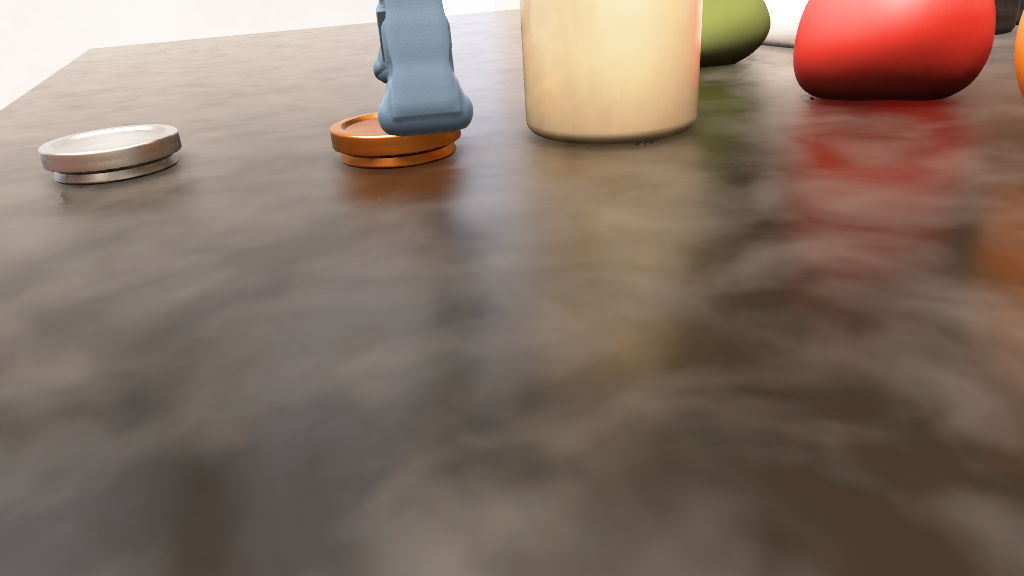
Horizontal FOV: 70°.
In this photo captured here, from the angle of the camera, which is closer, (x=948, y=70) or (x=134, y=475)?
(x=134, y=475)

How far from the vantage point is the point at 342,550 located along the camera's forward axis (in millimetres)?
112

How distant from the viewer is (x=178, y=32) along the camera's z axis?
3360mm

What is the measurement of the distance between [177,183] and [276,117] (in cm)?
14.7

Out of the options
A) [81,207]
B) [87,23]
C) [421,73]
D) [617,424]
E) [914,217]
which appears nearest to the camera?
[617,424]

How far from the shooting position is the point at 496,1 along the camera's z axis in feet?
6.236

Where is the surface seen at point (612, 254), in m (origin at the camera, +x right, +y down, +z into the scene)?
(0.030, -0.010, 0.215)

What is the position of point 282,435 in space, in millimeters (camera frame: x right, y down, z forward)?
(-45, 29, 141)

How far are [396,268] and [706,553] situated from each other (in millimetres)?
134

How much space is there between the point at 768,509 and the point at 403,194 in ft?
0.666

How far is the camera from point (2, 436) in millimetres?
147

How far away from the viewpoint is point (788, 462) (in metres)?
0.125

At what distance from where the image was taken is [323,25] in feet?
11.762

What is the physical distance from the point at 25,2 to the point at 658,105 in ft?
12.113

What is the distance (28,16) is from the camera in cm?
312.5

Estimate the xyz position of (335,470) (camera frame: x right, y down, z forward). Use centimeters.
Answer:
(-3.2, 3.3, 13.0)

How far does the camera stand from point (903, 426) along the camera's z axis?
5.19 inches

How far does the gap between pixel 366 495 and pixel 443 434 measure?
0.020 metres

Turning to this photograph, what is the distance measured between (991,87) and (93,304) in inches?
17.67

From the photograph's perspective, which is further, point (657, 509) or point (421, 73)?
point (421, 73)

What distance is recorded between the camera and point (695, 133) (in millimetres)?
348

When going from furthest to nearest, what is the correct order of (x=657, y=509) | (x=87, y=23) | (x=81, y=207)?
1. (x=87, y=23)
2. (x=81, y=207)
3. (x=657, y=509)

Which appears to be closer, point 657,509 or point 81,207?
point 657,509
